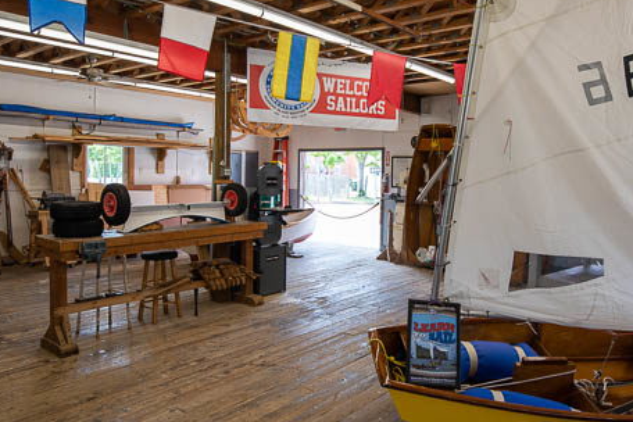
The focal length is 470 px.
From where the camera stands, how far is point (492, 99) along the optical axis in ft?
7.42

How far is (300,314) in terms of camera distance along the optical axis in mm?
5434

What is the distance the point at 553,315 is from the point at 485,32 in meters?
1.46

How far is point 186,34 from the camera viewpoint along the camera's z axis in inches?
193

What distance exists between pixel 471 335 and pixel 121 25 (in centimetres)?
570

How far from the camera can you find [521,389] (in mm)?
2681

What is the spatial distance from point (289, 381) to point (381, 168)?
26.3 feet

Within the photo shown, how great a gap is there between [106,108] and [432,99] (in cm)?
692

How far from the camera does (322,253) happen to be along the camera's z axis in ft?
30.9

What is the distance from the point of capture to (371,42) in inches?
279

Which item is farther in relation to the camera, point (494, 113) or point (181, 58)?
point (181, 58)

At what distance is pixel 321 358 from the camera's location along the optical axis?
4.10 metres

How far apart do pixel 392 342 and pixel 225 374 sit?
151 cm

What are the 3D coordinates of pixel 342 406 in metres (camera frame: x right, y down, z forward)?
(0.20, 1.30, 3.26)

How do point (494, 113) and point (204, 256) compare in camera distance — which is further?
point (204, 256)

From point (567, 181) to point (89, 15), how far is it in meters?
5.99

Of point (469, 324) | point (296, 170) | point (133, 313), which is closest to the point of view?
point (469, 324)

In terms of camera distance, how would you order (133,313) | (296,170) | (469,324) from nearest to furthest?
(469,324) → (133,313) → (296,170)

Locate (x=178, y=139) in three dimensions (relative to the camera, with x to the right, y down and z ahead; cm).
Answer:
(-299, -165, 1113)

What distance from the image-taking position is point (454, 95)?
33.7ft

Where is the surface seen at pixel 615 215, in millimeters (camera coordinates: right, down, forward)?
(1385, 24, 1980)

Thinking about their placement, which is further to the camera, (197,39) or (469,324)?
(197,39)

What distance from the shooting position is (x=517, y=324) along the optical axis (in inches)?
128
